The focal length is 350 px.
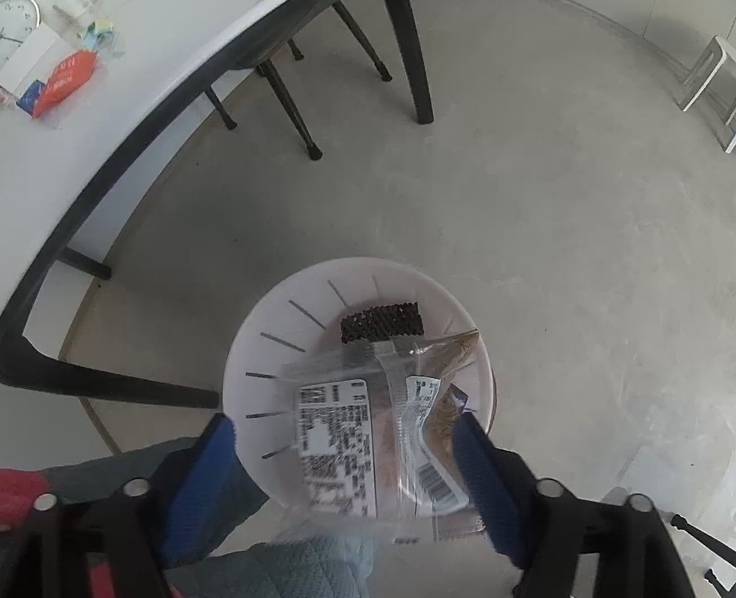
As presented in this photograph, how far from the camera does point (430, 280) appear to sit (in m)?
0.31

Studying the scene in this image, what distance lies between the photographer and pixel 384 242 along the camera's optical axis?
89.4cm

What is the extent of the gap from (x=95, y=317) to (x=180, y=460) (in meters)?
1.39

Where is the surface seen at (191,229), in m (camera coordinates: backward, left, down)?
(-1.040, 0.581, -0.244)

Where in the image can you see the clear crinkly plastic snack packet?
(372, 442)

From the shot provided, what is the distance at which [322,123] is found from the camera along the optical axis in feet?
3.43

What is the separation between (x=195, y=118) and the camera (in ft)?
3.72

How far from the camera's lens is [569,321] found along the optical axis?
758mm

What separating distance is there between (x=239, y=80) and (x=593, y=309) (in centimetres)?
149.8

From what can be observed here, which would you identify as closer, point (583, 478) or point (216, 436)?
point (216, 436)

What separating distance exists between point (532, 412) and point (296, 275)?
669mm

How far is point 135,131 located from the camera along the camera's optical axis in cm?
12.9

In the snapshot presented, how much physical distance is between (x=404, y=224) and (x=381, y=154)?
0.25m

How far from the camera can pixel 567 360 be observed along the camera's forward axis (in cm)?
73.6

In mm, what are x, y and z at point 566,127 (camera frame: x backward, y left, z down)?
(-893, -643, -562)

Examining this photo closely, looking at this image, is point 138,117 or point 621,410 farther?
point 621,410

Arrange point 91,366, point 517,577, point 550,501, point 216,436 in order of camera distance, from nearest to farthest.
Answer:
point 550,501 → point 216,436 → point 517,577 → point 91,366

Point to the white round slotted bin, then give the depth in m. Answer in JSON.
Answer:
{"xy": [253, 351], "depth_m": 0.338}

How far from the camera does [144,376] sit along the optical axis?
94.5 centimetres
